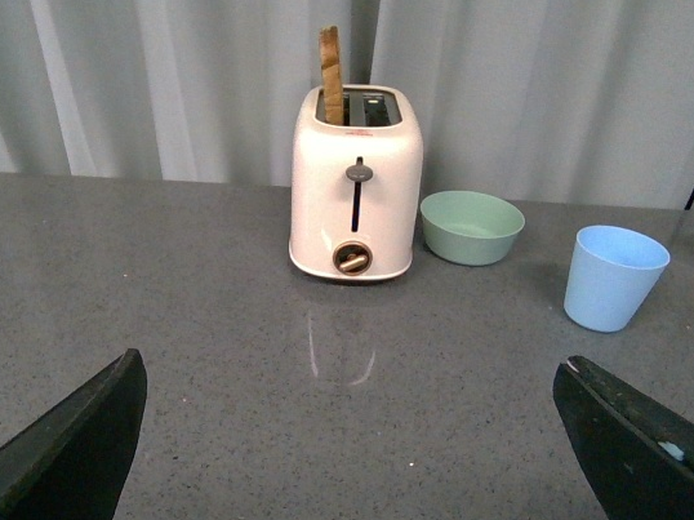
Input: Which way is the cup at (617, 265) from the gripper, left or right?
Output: Right.
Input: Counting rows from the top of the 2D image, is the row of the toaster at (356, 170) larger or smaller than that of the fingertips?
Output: Smaller.
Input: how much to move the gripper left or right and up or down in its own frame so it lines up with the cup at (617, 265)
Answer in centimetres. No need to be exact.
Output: 27 centimetres to the right, 16 centimetres down.
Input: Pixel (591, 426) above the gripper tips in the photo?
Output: No.
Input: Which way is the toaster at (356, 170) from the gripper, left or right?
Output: Right.
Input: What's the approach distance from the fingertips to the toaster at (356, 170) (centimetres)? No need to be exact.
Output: Roughly 36 centimetres.
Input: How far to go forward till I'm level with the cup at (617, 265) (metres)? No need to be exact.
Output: Roughly 0.31 metres.
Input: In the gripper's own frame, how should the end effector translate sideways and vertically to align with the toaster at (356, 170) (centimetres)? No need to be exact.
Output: 4 centimetres to the right, 9 centimetres down.
